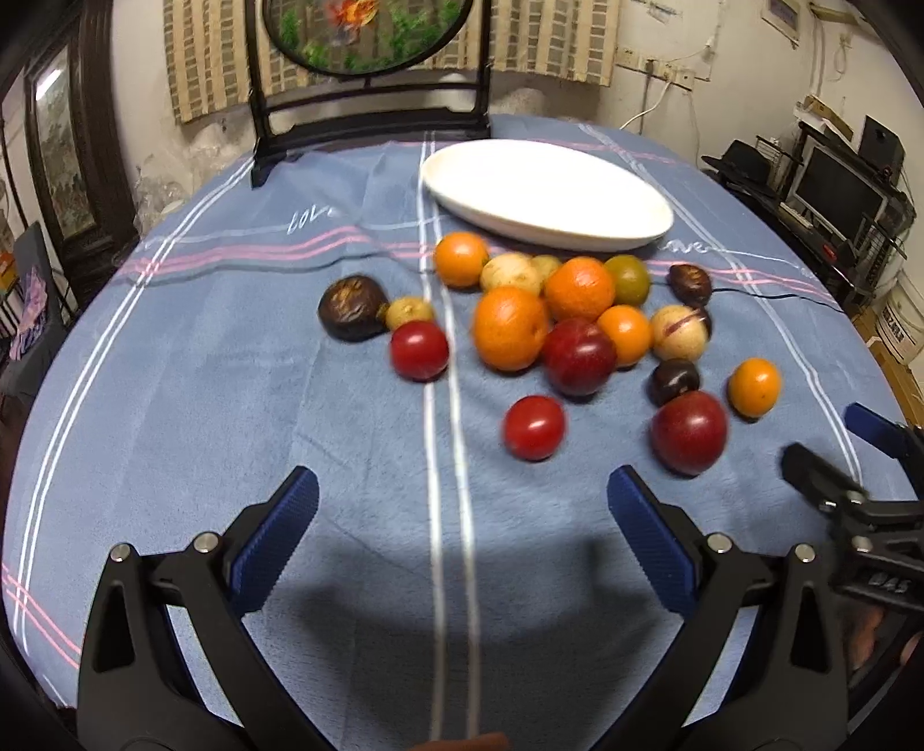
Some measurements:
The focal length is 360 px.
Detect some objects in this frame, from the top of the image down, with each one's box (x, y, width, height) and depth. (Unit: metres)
- white oval plate: [422, 139, 252, 113]; 0.341 m
- pale yellow round fruit: [480, 252, 62, 44]; 0.203 m
- green olive fruit: [604, 254, 47, 53]; 0.210 m
- pale yellow round fruit: [531, 255, 31, 33]; 0.227 m
- dark brown dried fruit: [668, 263, 45, 45]; 0.232 m
- dark brown dried fruit: [318, 275, 71, 67]; 0.196 m
- pale yellow round fruit: [385, 296, 49, 35]; 0.194 m
- pale yellow round fruit: [651, 305, 58, 57]; 0.177 m
- red cherry tomato: [390, 321, 59, 60]; 0.174 m
- dark brown dried fruit: [648, 358, 53, 49]; 0.167 m
- red cherry tomato: [503, 395, 64, 66]; 0.147 m

